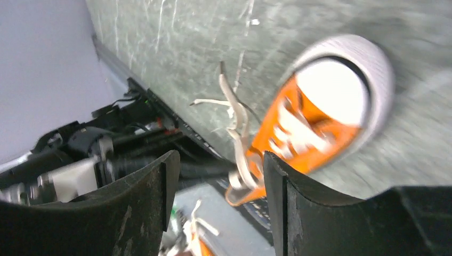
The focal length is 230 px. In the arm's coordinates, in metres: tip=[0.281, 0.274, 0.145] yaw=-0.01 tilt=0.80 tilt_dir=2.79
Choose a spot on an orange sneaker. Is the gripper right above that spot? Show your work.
Orange sneaker: pixel (328, 110)
Going straight down, the gripper lands at: (288, 110)
Gap right in the image ≈ 0.028 m
Gap up in the image ≈ 0.007 m
Image right, in the arm's axes = (cos(yaw), sin(yaw)) = (cos(-0.01), sin(-0.01)) = (1.000, -0.010)
Image up, in the arm's axes = (-sin(yaw), cos(yaw)) = (0.010, 1.000)
Move = gap right × image right + gap up × image up = 0.028 × (1.000, -0.010) + 0.007 × (0.010, 1.000) = (0.028, 0.007) m
Goal = tip + move = (0.281, 0.274) + (0.028, 0.007) = (0.309, 0.281) m
Distance to move = √(0.028² + 0.007²) = 0.029 m
Lined up (within 0.02 m)? 0.029 ≥ 0.02, so no
